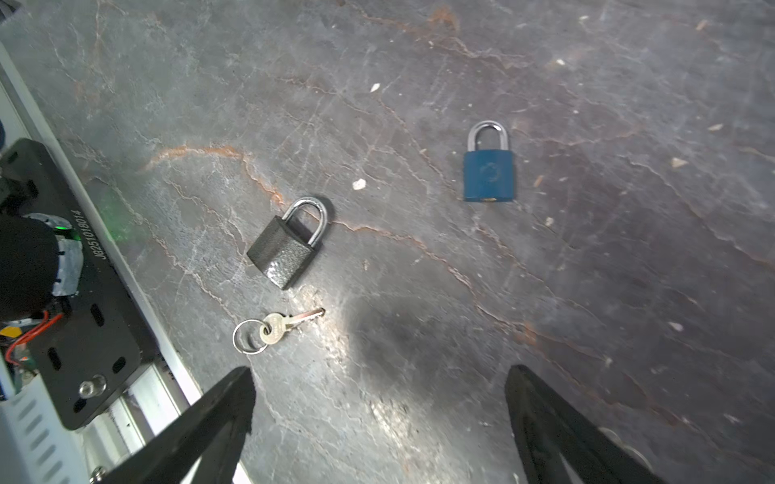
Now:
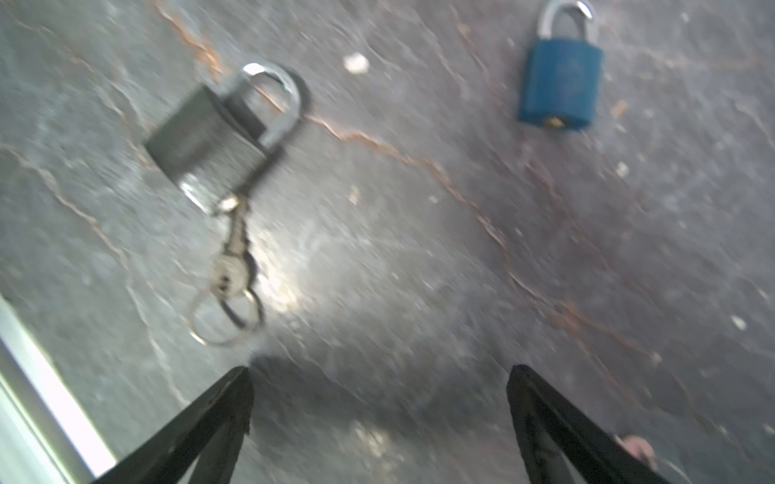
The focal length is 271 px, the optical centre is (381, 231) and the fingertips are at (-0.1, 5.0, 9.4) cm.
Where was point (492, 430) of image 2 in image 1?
[482, 425]
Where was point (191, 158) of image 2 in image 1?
[270, 257]
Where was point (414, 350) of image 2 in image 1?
[417, 367]
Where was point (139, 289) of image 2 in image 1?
[245, 339]
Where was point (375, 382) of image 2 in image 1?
[393, 391]
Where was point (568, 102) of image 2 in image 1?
[492, 189]
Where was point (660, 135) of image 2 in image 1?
[574, 193]
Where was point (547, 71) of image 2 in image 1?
[475, 173]
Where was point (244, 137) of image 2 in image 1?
[298, 242]
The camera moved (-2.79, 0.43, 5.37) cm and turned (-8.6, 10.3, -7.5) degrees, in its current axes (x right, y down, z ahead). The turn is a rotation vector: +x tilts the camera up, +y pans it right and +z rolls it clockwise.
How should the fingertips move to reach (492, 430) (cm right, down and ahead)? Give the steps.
Same point in image 1: (482, 425)
Lens distortion: small
Without the rotation = (482, 425) rotated by (8.6, -10.3, 7.5) degrees = (403, 370)
Disparity in x = 403 − 492 = -89 px
Pixels from centre = 403 − 381 = 22 px
Depth = (focal length × move right − pixels from centre × move ahead) / disparity = (271 × (-2.79) − 22 × 5.37) / (-89) = (-756.09 − 118.14) / (-89) = -874.23 / (-89) = 9.8 cm
Right of the camera ≈ 4.0 cm
Down from the camera ≈ 6.7 cm
Offset = (right, down, depth) − fingertips = (4.0, 6.7, 9.8) − (-0.1, 5.0, 9.4) = (4.1, 1.7, 0.4) cm
Between the fingers? maybe
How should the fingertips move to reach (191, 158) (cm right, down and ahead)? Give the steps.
Same point in image 1: (270, 257)
Lens distortion: small, but non-square pixels can throw off triangulation
Estimated depth ≈ 8.8 cm
Right of the camera ≈ -6.1 cm
Down from the camera ≈ -2.2 cm
Offset = (right, down, depth) − fingertips = (-6.1, -2.2, 8.8) − (-0.1, 5.0, 9.4) = (-6.0, -7.2, -0.6) cm
Between the fingers? no
